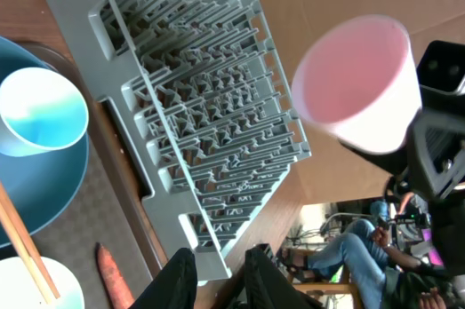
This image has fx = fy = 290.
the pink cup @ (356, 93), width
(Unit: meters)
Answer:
0.082 m
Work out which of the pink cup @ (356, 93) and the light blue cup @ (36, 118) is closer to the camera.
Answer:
the pink cup
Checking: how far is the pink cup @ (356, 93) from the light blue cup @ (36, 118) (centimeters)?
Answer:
30.7 cm
